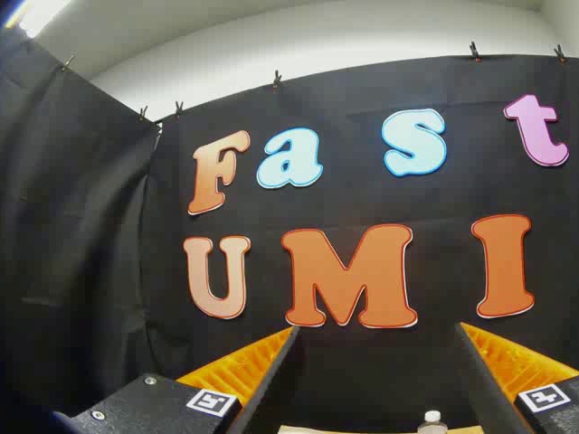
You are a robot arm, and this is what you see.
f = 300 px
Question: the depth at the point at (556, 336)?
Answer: About 43.3cm.

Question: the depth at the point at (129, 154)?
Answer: About 110.9cm.

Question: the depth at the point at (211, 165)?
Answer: About 105.7cm.

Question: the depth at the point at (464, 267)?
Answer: About 59.3cm.

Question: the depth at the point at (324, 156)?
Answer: About 85.6cm.

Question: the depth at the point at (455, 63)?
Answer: About 76.0cm.

